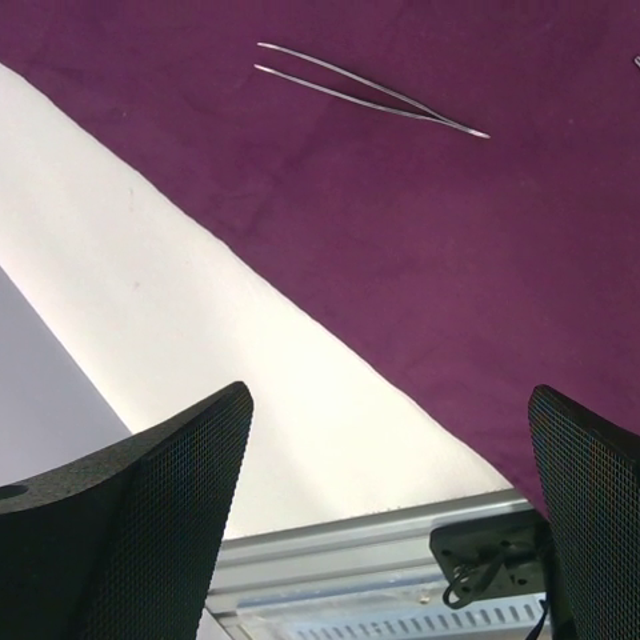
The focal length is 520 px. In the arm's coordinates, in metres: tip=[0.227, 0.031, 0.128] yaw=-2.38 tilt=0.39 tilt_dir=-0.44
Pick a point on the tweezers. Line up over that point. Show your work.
Tweezers: at (432, 116)
Going straight down, the gripper lands at: (427, 250)
Offset right in the image ≈ 0.001 m
Offset up in the image ≈ 0.060 m
Image right, in the arm's axes = (cos(yaw), sin(yaw)) = (cos(-2.38), sin(-2.38)) = (-0.724, -0.690)
Image up, in the arm's axes = (-sin(yaw), cos(yaw)) = (0.690, -0.724)
Move = offset right · image right + offset up · image up = 0.001 · (-0.724, -0.690) + 0.060 · (0.690, -0.724) = (0.041, -0.044) m
New position = tip + move = (0.227, 0.031) + (0.041, -0.044) = (0.268, -0.013) m
Length of the move = √(0.041² + (-0.044)²) = 0.060 m
Lined up to begin with (within 0.02 m)? 0.060 ≥ 0.02, so no
